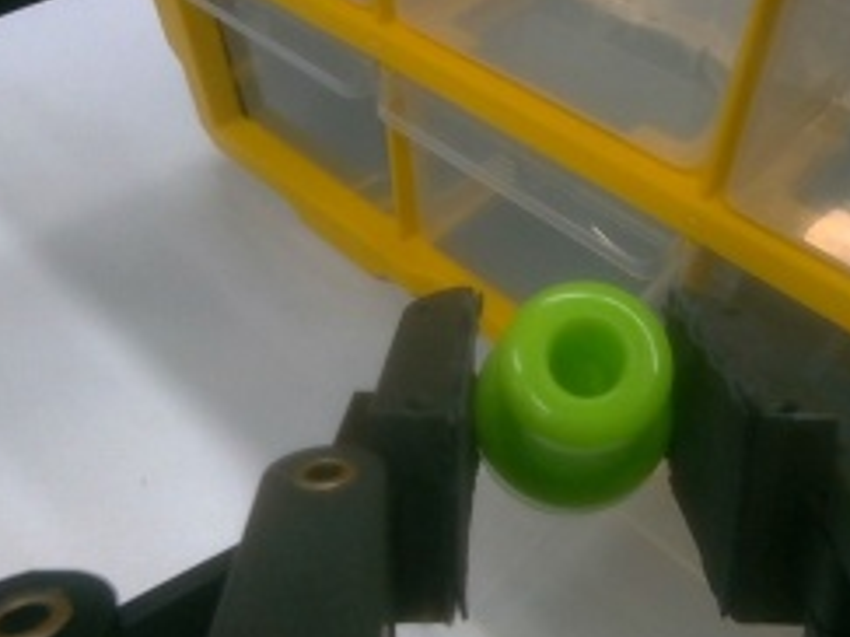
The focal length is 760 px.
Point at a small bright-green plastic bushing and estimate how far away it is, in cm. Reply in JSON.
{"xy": [578, 369], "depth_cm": 8.9}
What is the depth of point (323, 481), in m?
0.068
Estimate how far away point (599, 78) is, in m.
0.199
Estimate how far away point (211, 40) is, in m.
0.331
